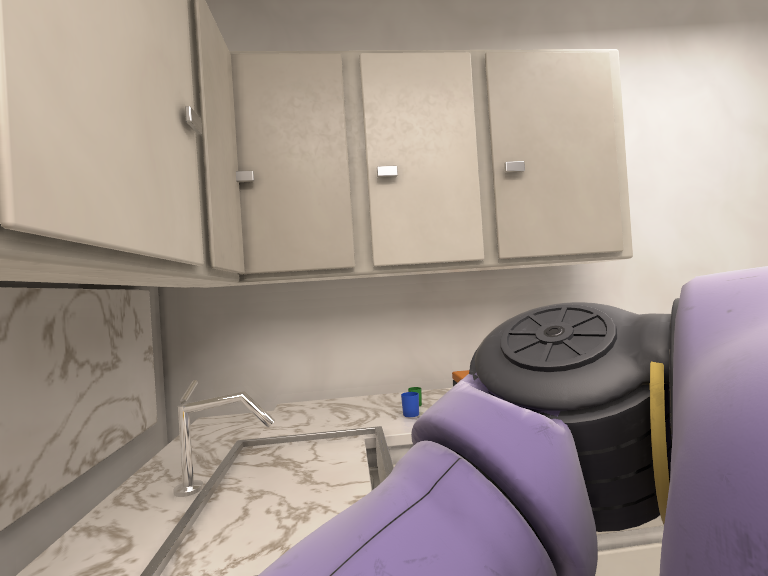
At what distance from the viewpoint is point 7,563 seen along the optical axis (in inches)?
39.30

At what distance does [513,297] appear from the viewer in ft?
6.840

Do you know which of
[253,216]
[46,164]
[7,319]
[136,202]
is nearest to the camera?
[46,164]

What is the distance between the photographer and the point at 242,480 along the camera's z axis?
1.091 m

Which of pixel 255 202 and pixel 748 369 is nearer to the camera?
pixel 748 369

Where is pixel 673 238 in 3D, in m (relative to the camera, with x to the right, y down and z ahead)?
(1.551, -0.265, 2.179)

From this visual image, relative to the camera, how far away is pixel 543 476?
166 millimetres

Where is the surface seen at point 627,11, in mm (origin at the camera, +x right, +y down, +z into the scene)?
(1299, -1475, 2170)

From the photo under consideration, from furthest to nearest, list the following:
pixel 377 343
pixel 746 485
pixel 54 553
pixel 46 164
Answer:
1. pixel 377 343
2. pixel 54 553
3. pixel 46 164
4. pixel 746 485

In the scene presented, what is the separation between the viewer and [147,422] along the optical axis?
1.599 m

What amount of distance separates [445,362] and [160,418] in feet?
4.454

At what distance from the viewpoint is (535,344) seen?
222 mm

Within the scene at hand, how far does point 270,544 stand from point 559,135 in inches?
67.36

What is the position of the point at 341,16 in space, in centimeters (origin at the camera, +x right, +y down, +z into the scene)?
(-21.1, -134.5, 201.5)

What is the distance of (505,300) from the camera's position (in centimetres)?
208.0

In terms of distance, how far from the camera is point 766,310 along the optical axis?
0.141m

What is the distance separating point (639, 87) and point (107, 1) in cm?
242.8

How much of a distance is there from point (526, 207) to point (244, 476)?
4.551 feet

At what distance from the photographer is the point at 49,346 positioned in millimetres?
1097

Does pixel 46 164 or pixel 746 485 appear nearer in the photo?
pixel 746 485

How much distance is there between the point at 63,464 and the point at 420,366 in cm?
140.5

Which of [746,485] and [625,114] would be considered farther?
[625,114]

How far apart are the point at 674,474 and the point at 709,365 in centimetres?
3.9
